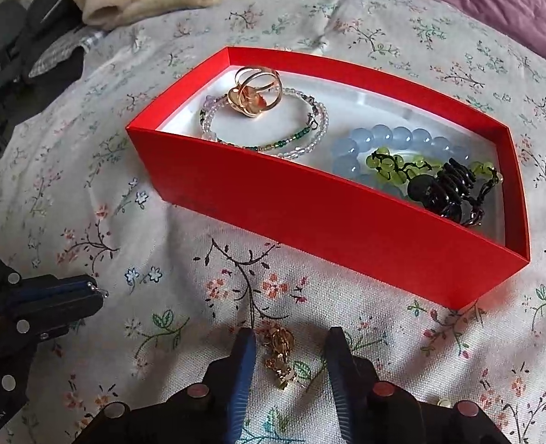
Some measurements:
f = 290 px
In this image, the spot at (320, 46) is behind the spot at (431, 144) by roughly 13 cm.
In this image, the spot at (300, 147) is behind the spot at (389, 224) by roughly 4 cm.
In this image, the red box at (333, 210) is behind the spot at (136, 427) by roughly 5 cm.
